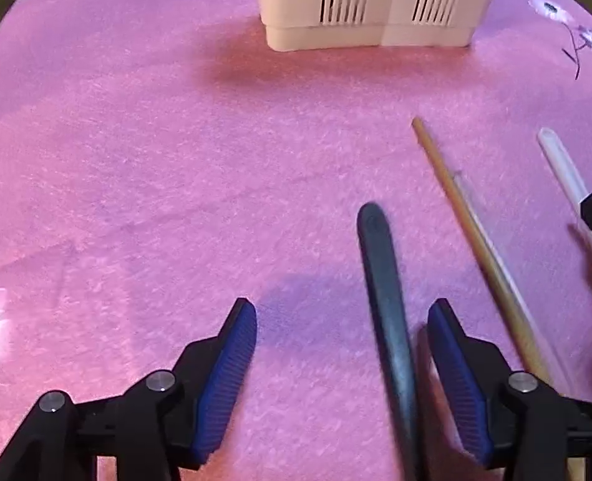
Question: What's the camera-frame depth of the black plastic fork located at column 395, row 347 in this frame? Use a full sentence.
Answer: From the lens, the black plastic fork located at column 395, row 347 is about 4.9 in away.

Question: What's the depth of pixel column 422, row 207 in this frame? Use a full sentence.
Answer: From the lens, pixel column 422, row 207 is about 6.0 in away.

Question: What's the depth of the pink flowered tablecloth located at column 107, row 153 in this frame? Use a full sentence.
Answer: From the lens, the pink flowered tablecloth located at column 107, row 153 is about 6.5 in away.

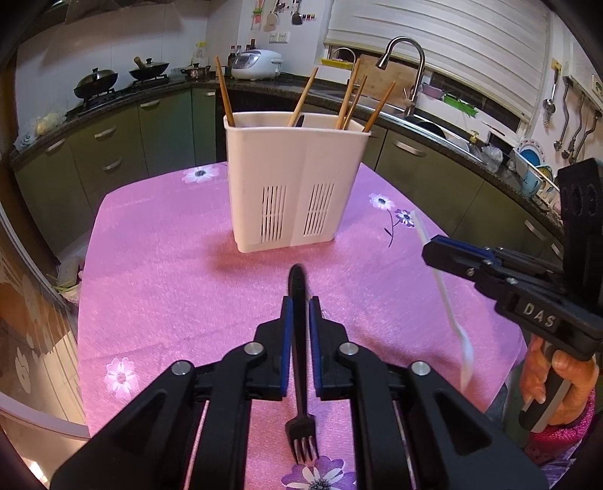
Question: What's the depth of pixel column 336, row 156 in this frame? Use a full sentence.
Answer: From the lens, pixel column 336, row 156 is about 8.5 in away.

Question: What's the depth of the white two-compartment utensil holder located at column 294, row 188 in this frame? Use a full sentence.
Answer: From the lens, the white two-compartment utensil holder located at column 294, row 188 is about 9.2 in away.

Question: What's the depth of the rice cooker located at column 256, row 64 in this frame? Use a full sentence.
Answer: From the lens, the rice cooker located at column 256, row 64 is about 40.4 in away.

